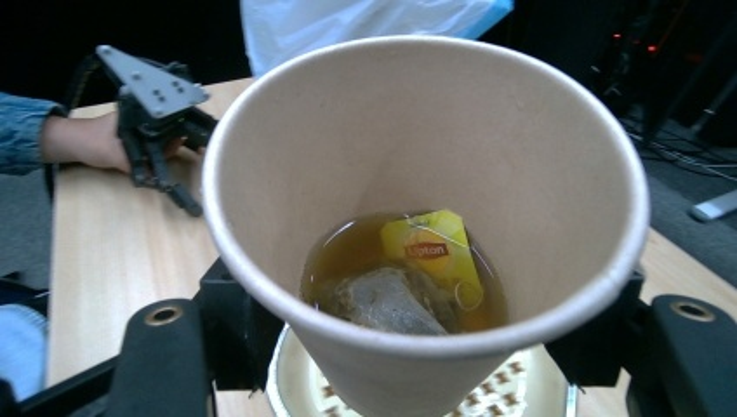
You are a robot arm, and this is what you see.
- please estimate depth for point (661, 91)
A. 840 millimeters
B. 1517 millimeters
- B. 1517 millimeters
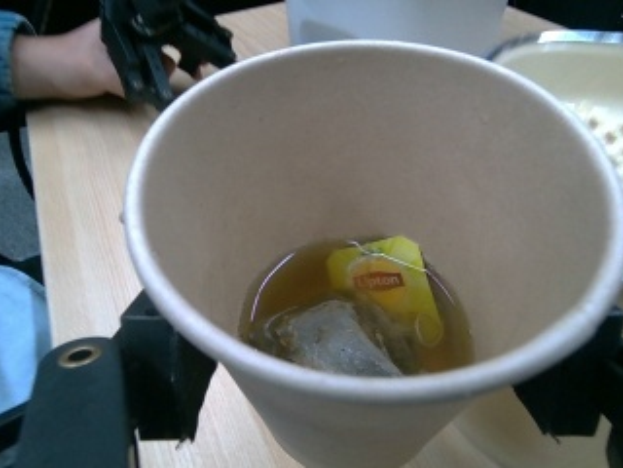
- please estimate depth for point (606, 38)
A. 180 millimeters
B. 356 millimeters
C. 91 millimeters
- A. 180 millimeters
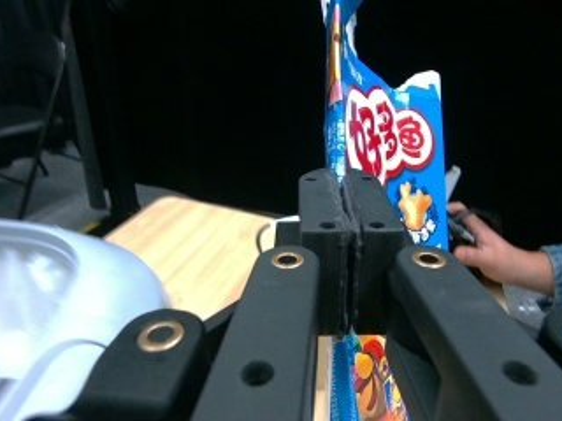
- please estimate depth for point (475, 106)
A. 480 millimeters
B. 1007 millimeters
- B. 1007 millimeters
